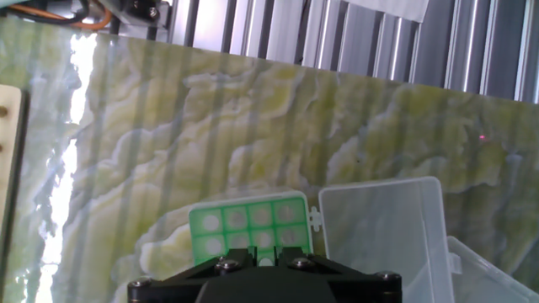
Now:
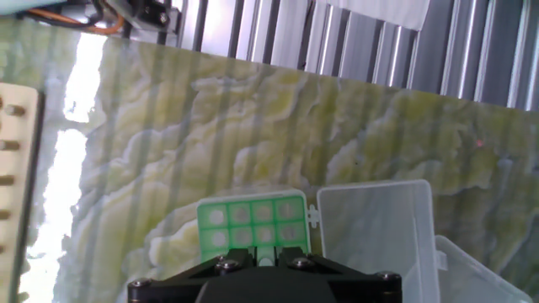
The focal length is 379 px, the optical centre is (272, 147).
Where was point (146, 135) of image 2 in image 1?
[135, 135]
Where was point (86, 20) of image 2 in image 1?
[72, 16]
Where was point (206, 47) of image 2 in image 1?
[198, 43]
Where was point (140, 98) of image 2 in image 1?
[129, 95]
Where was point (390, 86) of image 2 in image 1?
[391, 80]
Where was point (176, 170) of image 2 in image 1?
[168, 171]
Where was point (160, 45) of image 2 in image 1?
[150, 40]
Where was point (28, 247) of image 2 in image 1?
[11, 256]
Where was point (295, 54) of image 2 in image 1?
[291, 49]
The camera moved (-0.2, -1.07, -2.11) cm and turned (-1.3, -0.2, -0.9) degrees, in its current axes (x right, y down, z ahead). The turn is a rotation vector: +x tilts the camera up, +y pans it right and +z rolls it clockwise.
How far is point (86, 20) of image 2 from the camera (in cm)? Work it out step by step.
Match in image 1: (72, 16)
Lens distortion: small
Corrected for the turn = (72, 16) rotated by (1.3, 0.2, 0.9) degrees = (74, 3)
Disparity in y = 3 - 20 = -17 px
Pixels from centre = 3 - 147 = -144 px
Depth = (focal length * move down - pixels from centre * move ahead) / disparity = (379 * (-1.07) - (-144) * (-2.11)) / (-17) = (-405.53 - 303.84) / (-17) = -709.37 / (-17) = 41.7 cm
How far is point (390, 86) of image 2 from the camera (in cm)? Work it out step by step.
Match in image 1: (391, 80)
Lens distortion: small
Corrected for the turn = (391, 80) rotated by (1.3, 0.2, 0.9) degrees = (394, 73)
Disparity in y = 73 - 86 = -13 px
Pixels from centre = 73 - 147 = -74 px
Depth = (focal length * move down - pixels from centre * move ahead) / disparity = (379 * (-1.07) - (-74) * (-2.11)) / (-13) = (-405.53 - 156.14) / (-13) = -561.67 / (-13) = 43.2 cm
